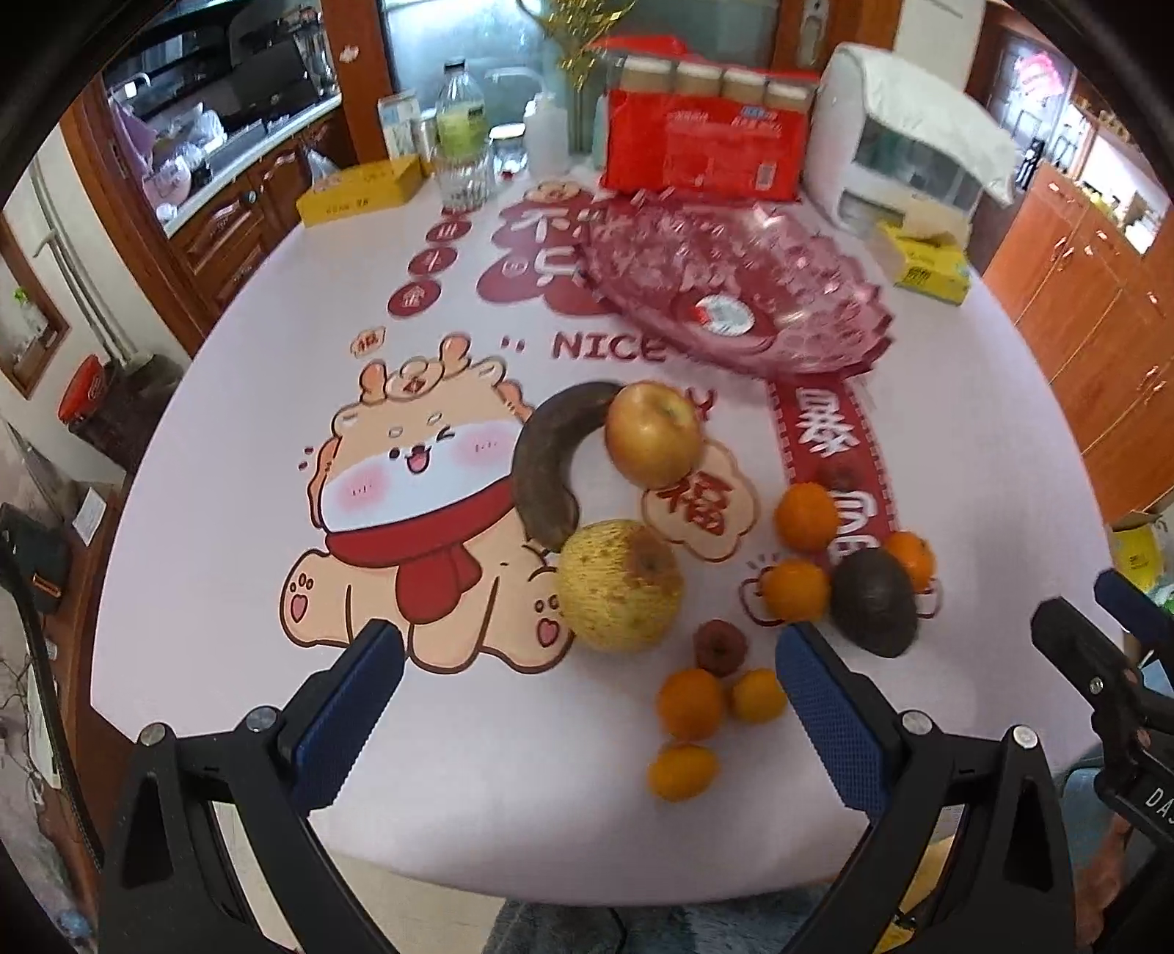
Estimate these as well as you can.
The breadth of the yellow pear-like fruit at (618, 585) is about 6.3 cm.
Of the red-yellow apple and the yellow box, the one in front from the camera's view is the red-yellow apple.
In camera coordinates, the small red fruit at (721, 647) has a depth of 22.6 cm.
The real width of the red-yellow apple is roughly 6.5 cm.
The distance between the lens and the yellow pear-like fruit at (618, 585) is 20.8 cm.
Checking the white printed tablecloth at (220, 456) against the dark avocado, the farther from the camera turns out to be the white printed tablecloth.
